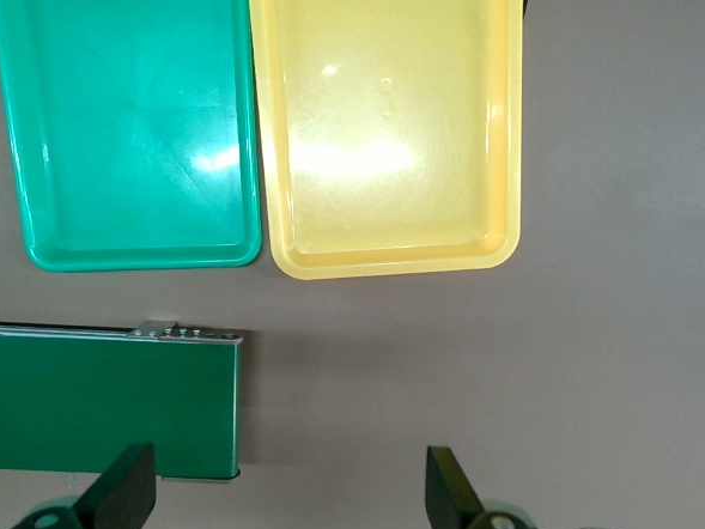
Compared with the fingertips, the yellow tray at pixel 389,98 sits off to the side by 8.3 centimeters right.
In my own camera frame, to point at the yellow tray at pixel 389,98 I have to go up.
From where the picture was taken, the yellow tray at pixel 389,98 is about 49.0 centimeters away.
